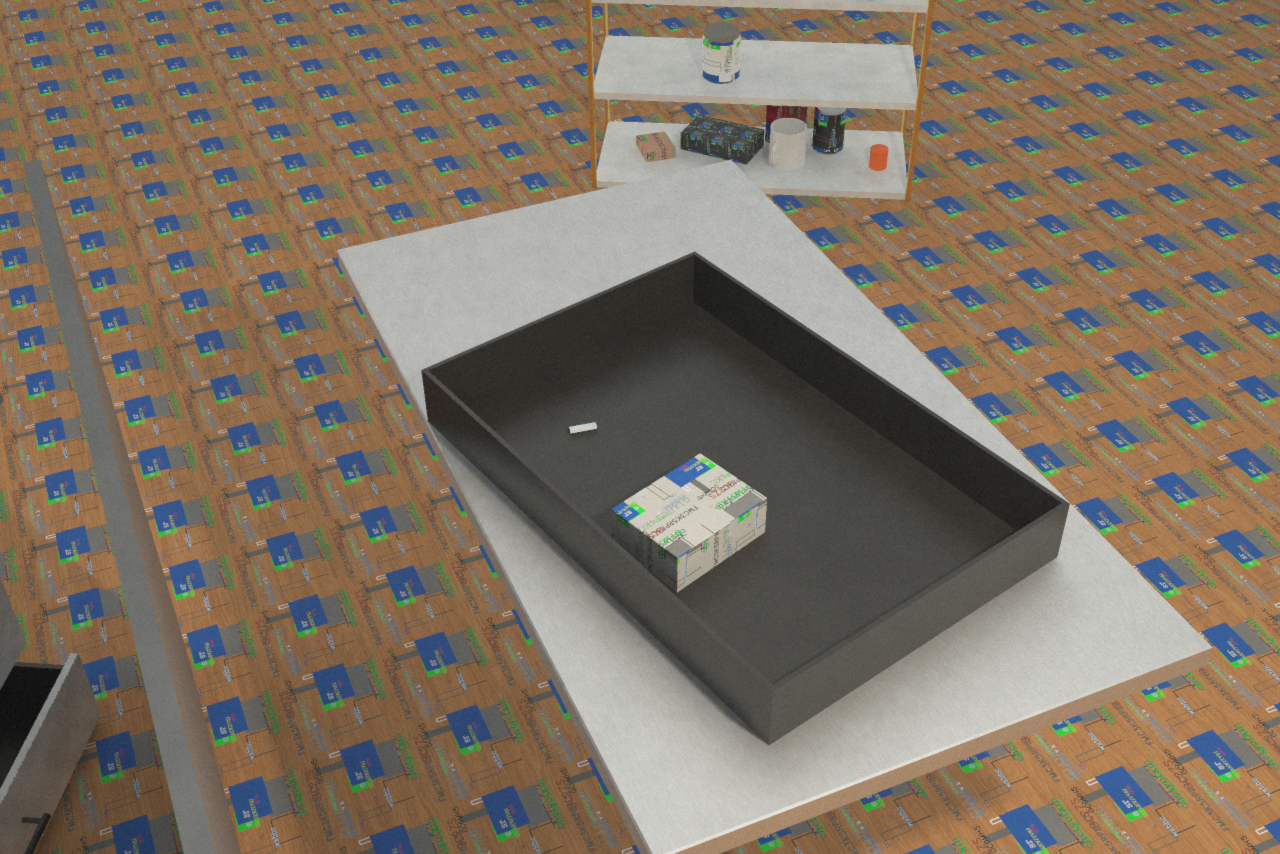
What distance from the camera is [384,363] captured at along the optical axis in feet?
9.658

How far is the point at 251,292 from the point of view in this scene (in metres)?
3.142

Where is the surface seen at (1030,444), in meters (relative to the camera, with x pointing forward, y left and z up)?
(2.733, -0.718, -0.032)

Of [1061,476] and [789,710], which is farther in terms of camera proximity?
[1061,476]

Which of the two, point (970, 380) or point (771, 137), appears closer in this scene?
point (970, 380)

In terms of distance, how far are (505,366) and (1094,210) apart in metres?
2.044

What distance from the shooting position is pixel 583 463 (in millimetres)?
1667

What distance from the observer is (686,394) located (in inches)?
69.38

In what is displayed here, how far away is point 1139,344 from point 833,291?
1.279m

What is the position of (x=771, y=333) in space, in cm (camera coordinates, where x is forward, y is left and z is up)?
(179.8, -15.9, 11.3)

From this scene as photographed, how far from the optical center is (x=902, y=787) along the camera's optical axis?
214.3 cm

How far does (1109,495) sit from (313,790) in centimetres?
144.3

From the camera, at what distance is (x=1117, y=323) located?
3.027 m

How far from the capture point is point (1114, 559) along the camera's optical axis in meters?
1.545

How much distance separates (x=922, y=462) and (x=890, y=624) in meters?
0.317

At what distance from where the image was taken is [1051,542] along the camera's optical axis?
4.991ft

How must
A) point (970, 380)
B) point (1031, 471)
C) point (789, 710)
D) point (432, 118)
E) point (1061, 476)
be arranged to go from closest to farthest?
point (789, 710), point (1031, 471), point (1061, 476), point (970, 380), point (432, 118)

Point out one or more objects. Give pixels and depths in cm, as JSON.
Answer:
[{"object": "box", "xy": [689, 521], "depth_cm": 151.8}]
